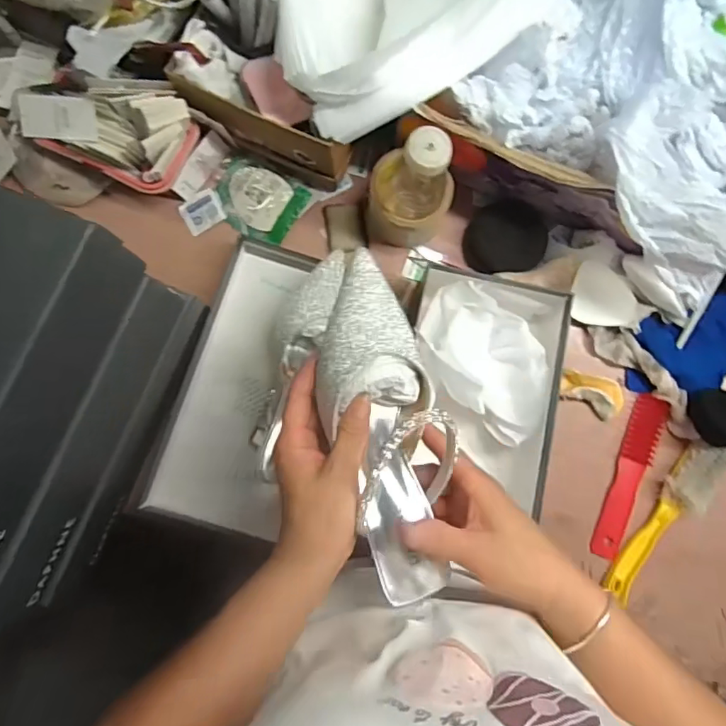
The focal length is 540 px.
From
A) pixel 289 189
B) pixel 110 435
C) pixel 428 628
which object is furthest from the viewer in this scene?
pixel 289 189

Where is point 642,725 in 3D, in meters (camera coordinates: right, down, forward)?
(0.172, 0.218, 0.335)

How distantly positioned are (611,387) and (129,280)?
510 mm

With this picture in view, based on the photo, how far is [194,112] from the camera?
563mm

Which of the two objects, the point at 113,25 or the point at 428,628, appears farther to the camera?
the point at 113,25

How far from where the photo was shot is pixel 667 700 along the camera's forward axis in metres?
0.338

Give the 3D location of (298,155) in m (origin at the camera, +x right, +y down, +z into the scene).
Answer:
(-0.068, -0.227, 0.573)

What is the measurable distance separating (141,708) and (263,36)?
56.2 centimetres

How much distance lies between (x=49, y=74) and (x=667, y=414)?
80.0 cm

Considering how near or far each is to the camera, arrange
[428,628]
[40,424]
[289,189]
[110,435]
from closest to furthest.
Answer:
[428,628] → [40,424] → [110,435] → [289,189]

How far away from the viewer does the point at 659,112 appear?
461 millimetres

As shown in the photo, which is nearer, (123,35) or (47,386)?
(47,386)

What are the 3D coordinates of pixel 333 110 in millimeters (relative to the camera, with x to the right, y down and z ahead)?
(-27, -248, 509)

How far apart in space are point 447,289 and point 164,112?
0.341 m

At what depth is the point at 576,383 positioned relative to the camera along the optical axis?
0.605 meters

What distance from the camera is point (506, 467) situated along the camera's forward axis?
60.7 centimetres

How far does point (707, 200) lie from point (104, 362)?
559 millimetres

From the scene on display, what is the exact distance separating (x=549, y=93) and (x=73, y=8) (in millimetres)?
470

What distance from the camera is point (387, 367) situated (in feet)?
1.249

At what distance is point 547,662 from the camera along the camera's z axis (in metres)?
0.342

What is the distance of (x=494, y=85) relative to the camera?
46.9cm

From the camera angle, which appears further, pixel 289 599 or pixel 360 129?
pixel 360 129

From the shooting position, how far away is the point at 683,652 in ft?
1.929
